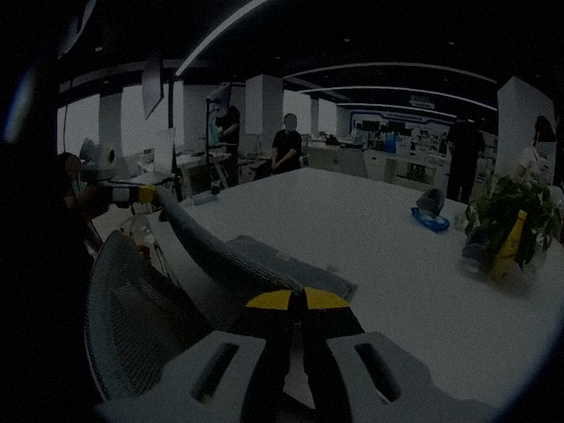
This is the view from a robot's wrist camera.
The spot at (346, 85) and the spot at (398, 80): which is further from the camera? The spot at (346, 85)
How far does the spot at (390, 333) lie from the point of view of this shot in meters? 0.23 m
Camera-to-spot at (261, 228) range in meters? 0.58 m
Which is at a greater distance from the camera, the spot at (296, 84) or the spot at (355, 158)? The spot at (296, 84)
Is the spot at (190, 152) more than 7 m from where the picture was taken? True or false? False
